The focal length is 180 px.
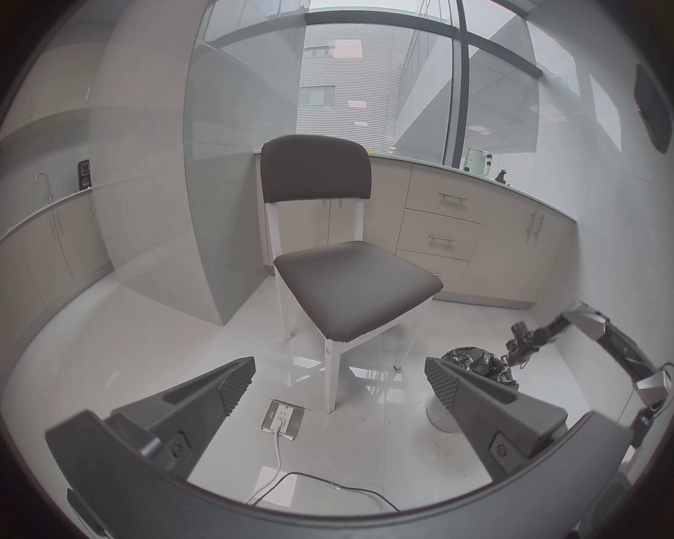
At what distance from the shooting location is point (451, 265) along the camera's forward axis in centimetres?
95.4

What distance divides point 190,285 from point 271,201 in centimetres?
57.8

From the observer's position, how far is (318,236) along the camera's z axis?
1.00 metres

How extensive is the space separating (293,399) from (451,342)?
31.70 inches

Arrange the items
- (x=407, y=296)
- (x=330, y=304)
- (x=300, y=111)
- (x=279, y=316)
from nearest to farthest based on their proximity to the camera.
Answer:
(x=330, y=304)
(x=407, y=296)
(x=279, y=316)
(x=300, y=111)

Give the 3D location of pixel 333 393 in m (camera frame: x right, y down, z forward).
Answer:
(-0.010, 0.346, 0.452)

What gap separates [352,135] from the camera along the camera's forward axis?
48.23 inches

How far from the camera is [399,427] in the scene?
18.95 inches

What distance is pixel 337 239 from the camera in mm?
999

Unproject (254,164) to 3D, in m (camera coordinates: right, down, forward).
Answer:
(-0.431, -0.548, 0.827)

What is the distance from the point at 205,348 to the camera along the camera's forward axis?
668 mm

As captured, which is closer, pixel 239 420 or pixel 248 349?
pixel 239 420

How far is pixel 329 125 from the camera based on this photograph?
120.8 cm

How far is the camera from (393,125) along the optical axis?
44.68 inches

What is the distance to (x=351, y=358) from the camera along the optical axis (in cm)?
73.5

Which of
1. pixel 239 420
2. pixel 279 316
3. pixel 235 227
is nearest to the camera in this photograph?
pixel 239 420

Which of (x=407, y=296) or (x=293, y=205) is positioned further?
(x=293, y=205)

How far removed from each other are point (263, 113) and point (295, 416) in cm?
137.2

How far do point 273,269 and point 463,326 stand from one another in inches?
50.16

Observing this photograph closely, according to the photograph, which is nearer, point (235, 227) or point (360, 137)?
point (235, 227)

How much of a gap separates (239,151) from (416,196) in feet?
2.82

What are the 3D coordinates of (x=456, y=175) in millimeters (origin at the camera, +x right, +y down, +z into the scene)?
(575, -455, 728)

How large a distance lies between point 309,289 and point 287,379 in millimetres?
454
